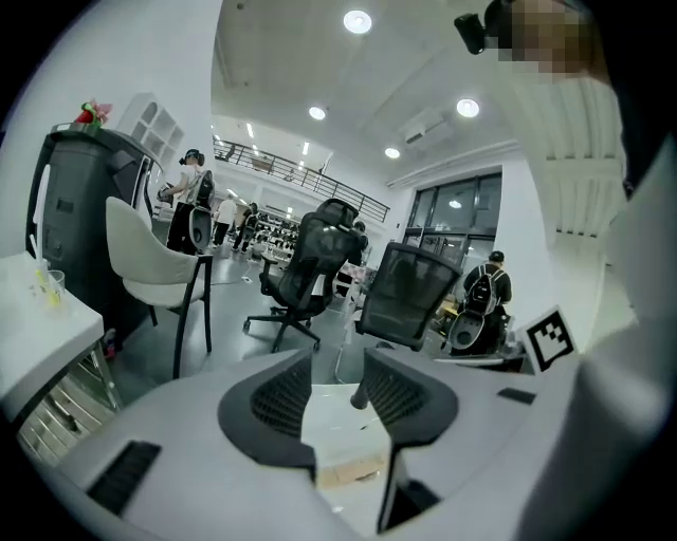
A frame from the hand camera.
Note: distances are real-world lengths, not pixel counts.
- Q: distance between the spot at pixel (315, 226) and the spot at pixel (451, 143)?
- My estimate is 574.5cm.
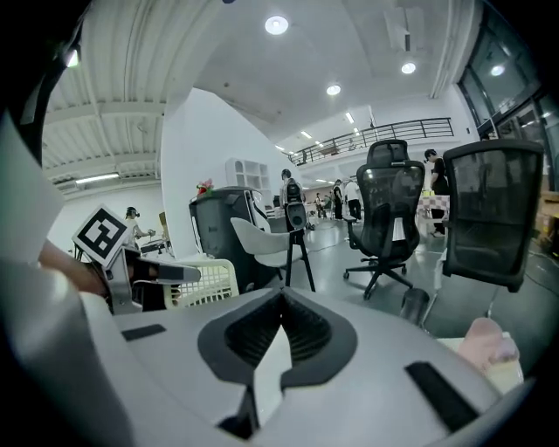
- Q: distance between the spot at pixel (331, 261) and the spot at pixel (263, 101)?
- My estimate is 655.0cm.
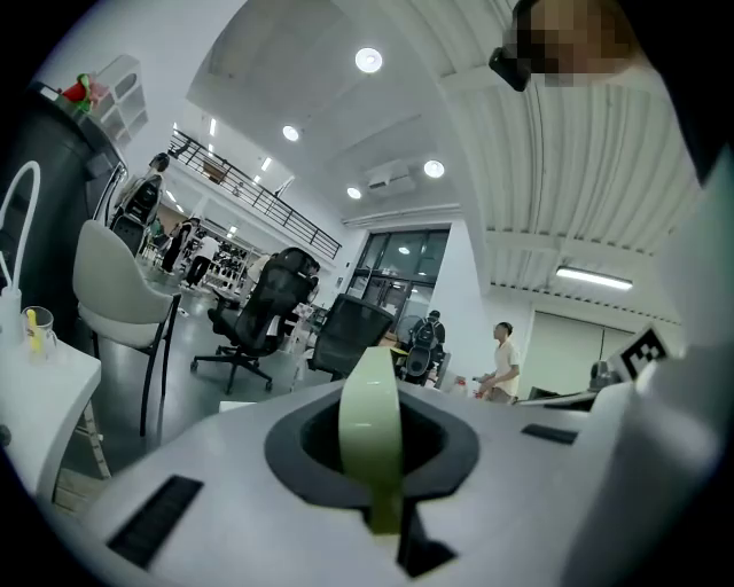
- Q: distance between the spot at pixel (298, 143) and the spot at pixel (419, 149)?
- My estimate is 376.2cm.
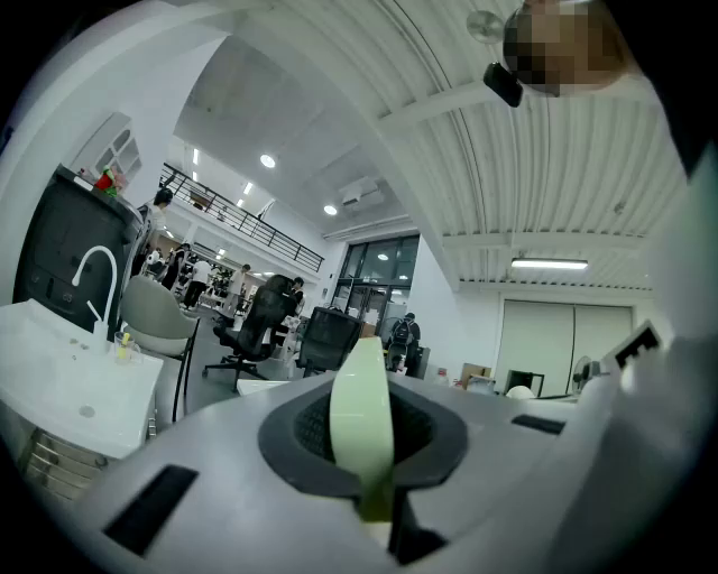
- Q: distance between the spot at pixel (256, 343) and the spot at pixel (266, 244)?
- My estimate is 534.3cm.
